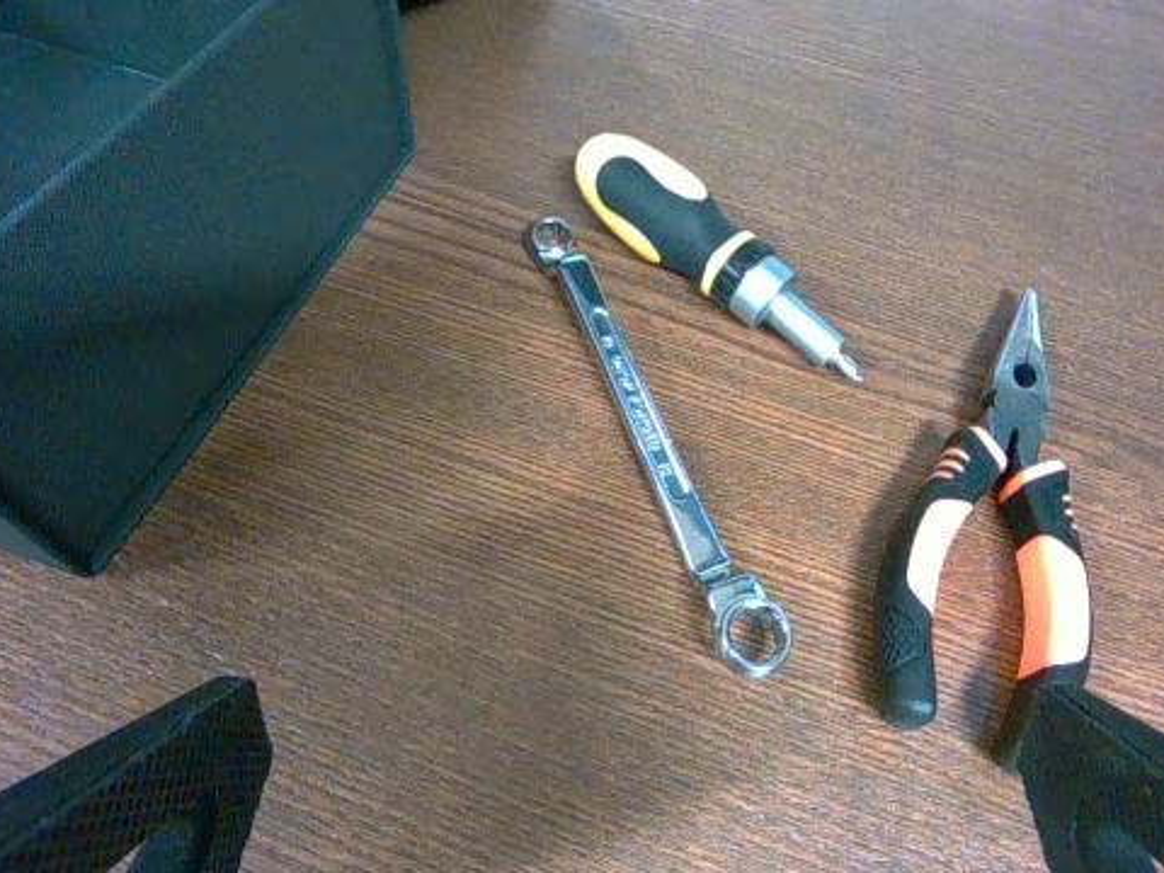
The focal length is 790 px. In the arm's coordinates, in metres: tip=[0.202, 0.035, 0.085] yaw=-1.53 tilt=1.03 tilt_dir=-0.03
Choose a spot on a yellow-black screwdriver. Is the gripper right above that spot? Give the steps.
Yellow-black screwdriver: pixel (653, 202)
Going straight down, the gripper lands at: (590, 833)
Gap right in the image ≈ 0.010 m
Gap up in the image ≈ 0.179 m
Image right, in the arm's axes = (cos(yaw), sin(yaw)) = (cos(-1.53), sin(-1.53)) = (0.041, -0.999)
Image up, in the arm's axes = (-sin(yaw), cos(yaw)) = (0.999, 0.041)
Move = gap right × image right + gap up × image up = 0.010 × (0.041, -0.999) + 0.179 × (0.999, 0.041) = (0.179, -0.003) m
New position = tip + move = (0.202, 0.035) + (0.179, -0.003) = (0.381, 0.032) m
Length of the move = √(0.179² + (-0.003)²) = 0.179 m
Lined up (within 0.02 m)? 0.179 ≥ 0.02, so no
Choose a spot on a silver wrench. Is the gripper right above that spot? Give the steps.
Silver wrench: pixel (733, 590)
Going straight down, the gripper lands at: (590, 833)
Gap right in the image ≈ 0.034 m
Gap up in the image ≈ 0.058 m
Image right, in the arm's axes = (cos(yaw), sin(yaw)) = (cos(-1.53), sin(-1.53)) = (0.041, -0.999)
Image up, in the arm's axes = (-sin(yaw), cos(yaw)) = (0.999, 0.041)
Move = gap right × image right + gap up × image up = 0.034 × (0.041, -0.999) + 0.058 × (0.999, 0.041) = (0.059, -0.032) m
New position = tip + move = (0.202, 0.035) + (0.059, -0.032) = (0.261, 0.003) m
Length of the move = √(0.059² + (-0.032)²) = 0.067 m
Lined up (within 0.02 m)? 0.067 ≥ 0.02, so no
